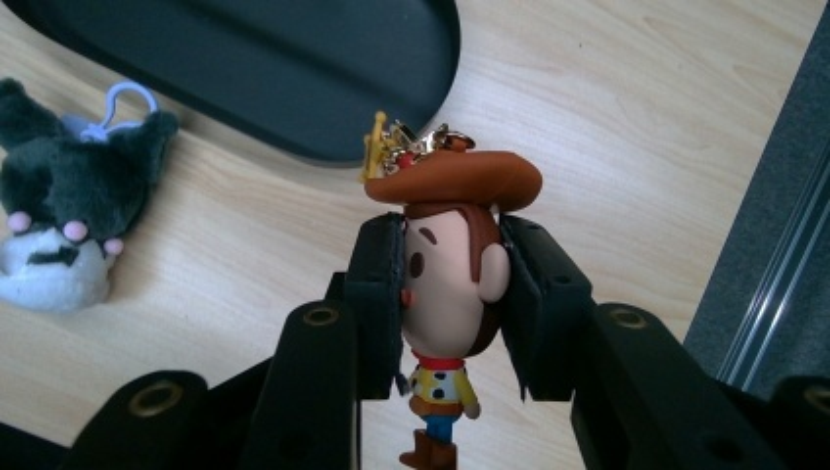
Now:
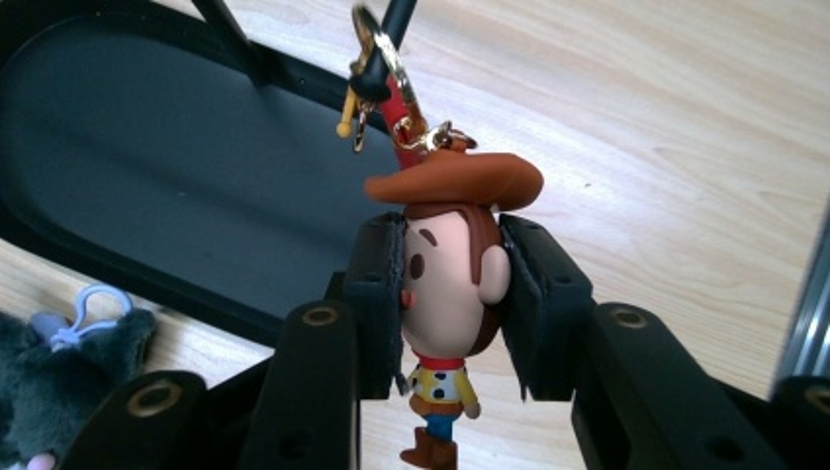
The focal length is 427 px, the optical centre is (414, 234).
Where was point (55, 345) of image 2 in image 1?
[85, 139]
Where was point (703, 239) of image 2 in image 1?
[679, 104]
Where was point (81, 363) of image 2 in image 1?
[111, 151]
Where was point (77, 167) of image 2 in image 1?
out of view
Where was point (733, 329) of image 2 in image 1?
[697, 187]
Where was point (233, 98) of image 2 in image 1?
out of view
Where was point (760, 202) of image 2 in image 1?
[732, 76]
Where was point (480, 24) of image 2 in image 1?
out of view
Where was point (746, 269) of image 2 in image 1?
[714, 134]
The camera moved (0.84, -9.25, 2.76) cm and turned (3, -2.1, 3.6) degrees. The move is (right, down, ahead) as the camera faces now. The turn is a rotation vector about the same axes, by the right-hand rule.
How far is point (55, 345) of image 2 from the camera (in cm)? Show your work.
Same point in image 1: (85, 139)
Lens distortion: small
Without the rotation = (85, 139) rotated by (-3, 2.1, -3.6) degrees = (108, 184)
Parallax in y = 184 - 345 = -161 px
Pixels from centre = 184 - 234 = -50 px
Depth = (focal length * move down - pixels from centre * move ahead) / parallax = (427 * (-9.25) - (-50) * 2.76) / (-161) = (-3949.75 - (-138)) / (-161) = -3811.75 / (-161) = 23.7 cm
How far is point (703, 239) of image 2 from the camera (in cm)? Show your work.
Same point in image 1: (679, 104)
Lens distortion: small
Without the rotation = (679, 104) rotated by (-3, 2.1, -3.6) degrees = (689, 108)
Parallax in y = 108 - 239 = -131 px
Pixels from centre = 108 - 234 = -126 px
Depth = (focal length * move down - pixels from centre * move ahead) / parallax = (427 * (-9.25) - (-126) * 2.76) / (-131) = (-3949.75 - (-347.76)) / (-131) = -3601.99 / (-131) = 27.5 cm
